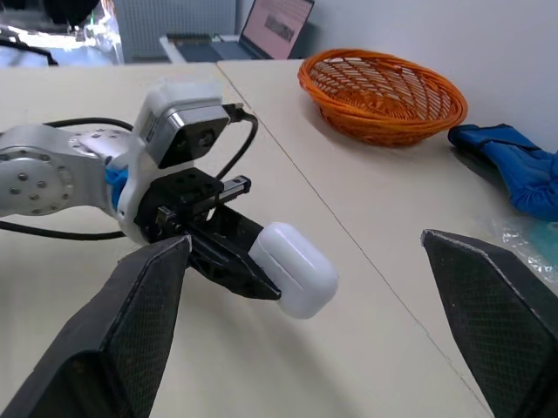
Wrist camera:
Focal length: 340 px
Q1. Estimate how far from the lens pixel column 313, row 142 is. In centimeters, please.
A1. I'd estimate 51.5 cm.

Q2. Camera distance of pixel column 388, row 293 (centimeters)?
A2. About 34.2 cm from the camera.

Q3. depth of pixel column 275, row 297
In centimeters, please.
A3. Depth: 18.2 cm.

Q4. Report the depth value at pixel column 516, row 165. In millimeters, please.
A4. 441 mm.

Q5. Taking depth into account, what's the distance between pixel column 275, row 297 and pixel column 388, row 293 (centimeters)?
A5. I get 19.9 cm.

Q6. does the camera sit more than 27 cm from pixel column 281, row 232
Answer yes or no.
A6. No

